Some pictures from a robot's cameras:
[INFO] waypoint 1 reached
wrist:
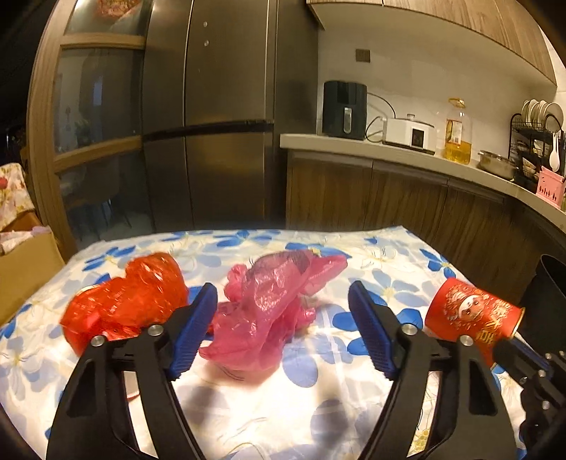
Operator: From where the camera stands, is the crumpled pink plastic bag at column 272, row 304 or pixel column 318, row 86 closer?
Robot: For the crumpled pink plastic bag at column 272, row 304 versus pixel column 318, row 86, closer to the camera is the crumpled pink plastic bag at column 272, row 304.
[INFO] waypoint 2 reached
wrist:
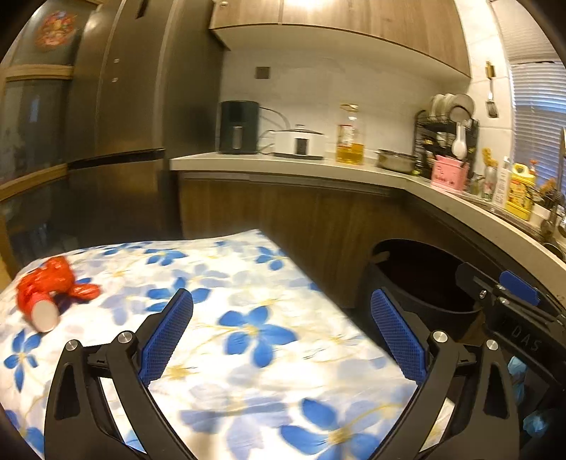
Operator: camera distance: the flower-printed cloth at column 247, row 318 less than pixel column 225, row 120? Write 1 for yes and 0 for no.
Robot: 1
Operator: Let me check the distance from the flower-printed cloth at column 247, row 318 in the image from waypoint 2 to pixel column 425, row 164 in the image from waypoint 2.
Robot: The straight-line distance between the flower-printed cloth at column 247, row 318 in the image from waypoint 2 and pixel column 425, row 164 in the image from waypoint 2 is 138.0 centimetres.
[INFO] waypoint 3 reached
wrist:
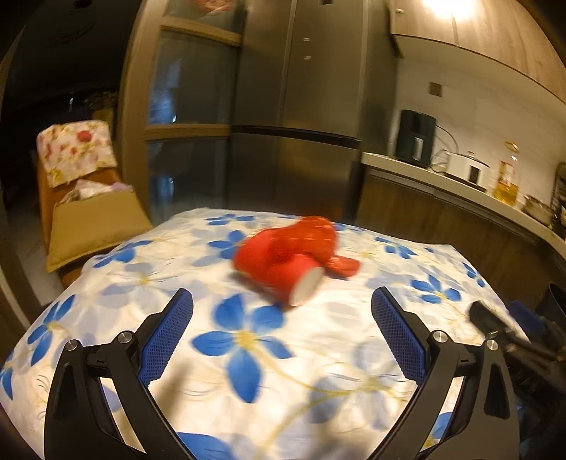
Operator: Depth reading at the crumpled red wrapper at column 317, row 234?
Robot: The distance between the lens and the crumpled red wrapper at column 317, row 234 is 25.6 centimetres.
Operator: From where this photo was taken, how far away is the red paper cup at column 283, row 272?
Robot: From the viewpoint of this photo, the red paper cup at column 283, row 272 is 21.7 centimetres away.
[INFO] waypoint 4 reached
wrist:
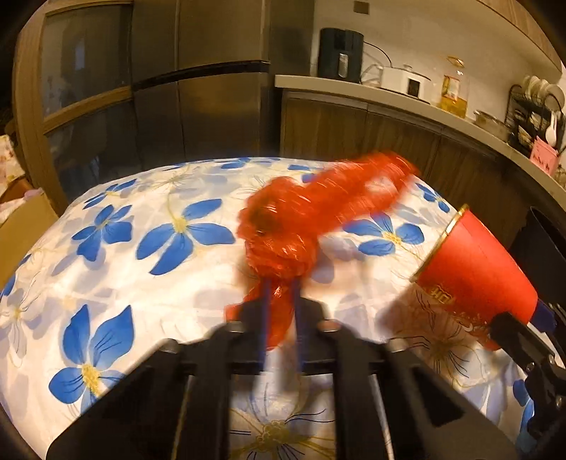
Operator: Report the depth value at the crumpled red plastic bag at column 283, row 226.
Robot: The camera's distance to the crumpled red plastic bag at column 283, row 226 comes out to 12.8 centimetres.
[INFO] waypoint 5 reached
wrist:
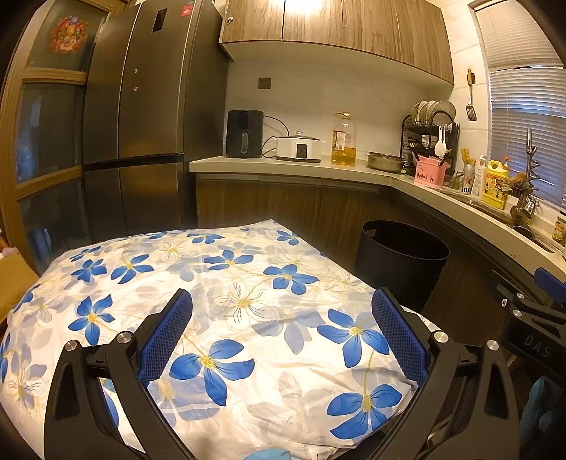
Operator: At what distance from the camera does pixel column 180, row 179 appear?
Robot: The z-distance from the camera to pixel column 180, row 179 is 89.9 centimetres.
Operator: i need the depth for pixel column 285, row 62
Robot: In camera coordinates, pixel column 285, row 62 has a depth of 121.6 centimetres.
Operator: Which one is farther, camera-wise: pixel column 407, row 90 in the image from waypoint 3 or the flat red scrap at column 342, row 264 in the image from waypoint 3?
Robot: Of pixel column 407, row 90 in the image from waypoint 3 and the flat red scrap at column 342, row 264 in the image from waypoint 3, the more distant from the viewpoint is pixel column 407, row 90 in the image from waypoint 3.
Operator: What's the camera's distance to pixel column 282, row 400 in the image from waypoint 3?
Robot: The distance from the camera to pixel column 282, row 400 in the image from waypoint 3 is 12.8 centimetres.
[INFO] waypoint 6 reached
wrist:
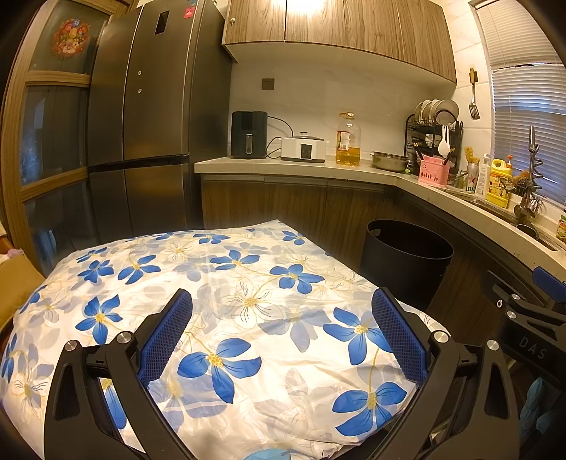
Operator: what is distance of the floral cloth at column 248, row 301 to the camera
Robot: Seen from the camera, the floral cloth at column 248, row 301 lies at a depth of 33.6 centimetres.
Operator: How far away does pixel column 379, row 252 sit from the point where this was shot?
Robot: In this image, the depth of pixel column 379, row 252 is roughly 41.0 centimetres.
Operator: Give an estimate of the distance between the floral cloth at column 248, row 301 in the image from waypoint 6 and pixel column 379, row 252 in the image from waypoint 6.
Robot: In the real scene, the floral cloth at column 248, row 301 in the image from waypoint 6 and pixel column 379, row 252 in the image from waypoint 6 are separated by 27.1 centimetres, point to point.
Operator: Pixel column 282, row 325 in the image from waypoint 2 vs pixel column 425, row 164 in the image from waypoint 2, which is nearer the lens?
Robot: When pixel column 282, row 325 in the image from waypoint 2 and pixel column 425, row 164 in the image from waypoint 2 are compared by distance to the camera, the closer is pixel column 282, row 325 in the image from waypoint 2.
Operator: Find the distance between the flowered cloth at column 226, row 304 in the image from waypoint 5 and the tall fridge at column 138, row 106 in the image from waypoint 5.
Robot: The flowered cloth at column 226, row 304 in the image from waypoint 5 and the tall fridge at column 138, row 106 in the image from waypoint 5 are 98.8 centimetres apart.
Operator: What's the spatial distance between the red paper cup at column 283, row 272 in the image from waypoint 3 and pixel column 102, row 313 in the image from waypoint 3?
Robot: The distance from the red paper cup at column 283, row 272 in the image from waypoint 3 to pixel column 102, row 313 in the image from waypoint 3 is 19.6 centimetres.
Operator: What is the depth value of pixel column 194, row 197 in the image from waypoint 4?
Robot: The camera is separated from pixel column 194, row 197 in the image from waypoint 4 by 24.8 centimetres.
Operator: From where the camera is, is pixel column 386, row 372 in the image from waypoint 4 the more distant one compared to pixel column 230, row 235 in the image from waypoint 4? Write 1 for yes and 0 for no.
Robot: 0
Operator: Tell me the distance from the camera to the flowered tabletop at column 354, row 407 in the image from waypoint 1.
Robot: Along the camera's viewing axis, the flowered tabletop at column 354, row 407 in the image from waypoint 1 is 11.6 centimetres out.
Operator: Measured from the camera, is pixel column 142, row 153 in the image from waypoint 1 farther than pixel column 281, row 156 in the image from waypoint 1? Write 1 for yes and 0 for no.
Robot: 1
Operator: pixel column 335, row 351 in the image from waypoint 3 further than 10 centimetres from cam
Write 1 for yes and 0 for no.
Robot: 1
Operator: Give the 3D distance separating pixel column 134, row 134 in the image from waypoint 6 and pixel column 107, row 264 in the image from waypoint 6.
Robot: The 3D distance between pixel column 134, row 134 in the image from waypoint 6 and pixel column 107, row 264 in the image from waypoint 6 comes to 75.4 centimetres.
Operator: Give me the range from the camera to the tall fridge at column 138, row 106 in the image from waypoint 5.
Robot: The z-distance from the camera to the tall fridge at column 138, row 106 in the image from waypoint 5 is 72.6 centimetres.
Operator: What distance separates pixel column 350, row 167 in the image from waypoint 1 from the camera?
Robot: Pixel column 350, row 167 in the image from waypoint 1 lies at roughly 72.8 centimetres from the camera.
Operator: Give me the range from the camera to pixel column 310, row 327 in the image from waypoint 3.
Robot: The estimated depth of pixel column 310, row 327 in the image from waypoint 3 from the camera is 20.5 centimetres.
